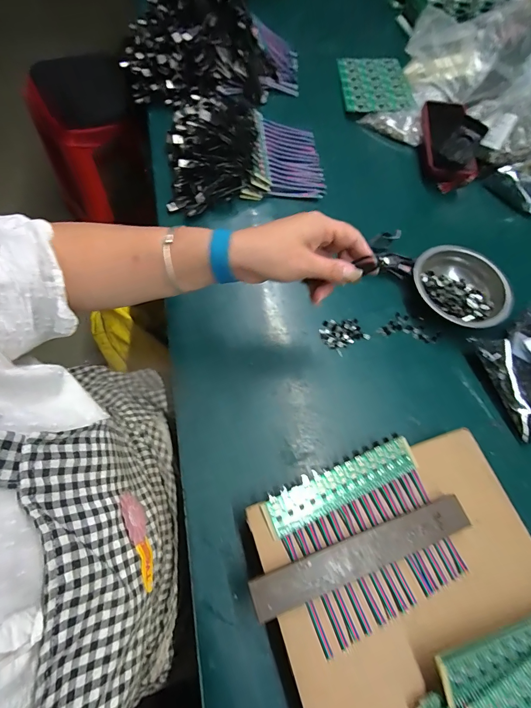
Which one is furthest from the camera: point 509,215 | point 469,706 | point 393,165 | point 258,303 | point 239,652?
point 393,165

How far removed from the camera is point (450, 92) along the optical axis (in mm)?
683

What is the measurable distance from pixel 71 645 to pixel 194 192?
0.505 m

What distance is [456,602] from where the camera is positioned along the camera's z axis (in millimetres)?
317

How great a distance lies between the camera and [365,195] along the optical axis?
705 mm

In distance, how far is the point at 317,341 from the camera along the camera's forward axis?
1.523ft

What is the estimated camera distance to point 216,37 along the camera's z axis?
1.987 feet

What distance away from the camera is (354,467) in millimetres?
356

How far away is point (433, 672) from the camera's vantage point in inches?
11.43

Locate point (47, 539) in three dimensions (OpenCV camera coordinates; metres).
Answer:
(-0.122, 0.104, 0.197)

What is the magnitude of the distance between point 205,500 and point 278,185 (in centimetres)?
47.4

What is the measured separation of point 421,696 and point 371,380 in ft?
0.940

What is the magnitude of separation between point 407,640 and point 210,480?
22.1 cm

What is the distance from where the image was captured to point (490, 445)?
0.420 metres

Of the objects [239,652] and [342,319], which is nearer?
[239,652]

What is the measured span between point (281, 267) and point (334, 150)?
1.725 ft

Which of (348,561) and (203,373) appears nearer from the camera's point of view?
(348,561)

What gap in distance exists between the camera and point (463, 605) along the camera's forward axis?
0.315 metres

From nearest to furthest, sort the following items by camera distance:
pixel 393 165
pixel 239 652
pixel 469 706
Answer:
1. pixel 469 706
2. pixel 239 652
3. pixel 393 165

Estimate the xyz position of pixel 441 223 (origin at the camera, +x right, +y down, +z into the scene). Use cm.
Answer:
(33.1, -24.5, 65.6)

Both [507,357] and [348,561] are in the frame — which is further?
[507,357]

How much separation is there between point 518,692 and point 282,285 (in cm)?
44.8

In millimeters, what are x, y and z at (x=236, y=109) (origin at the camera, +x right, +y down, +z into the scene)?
(-43, -365, 511)
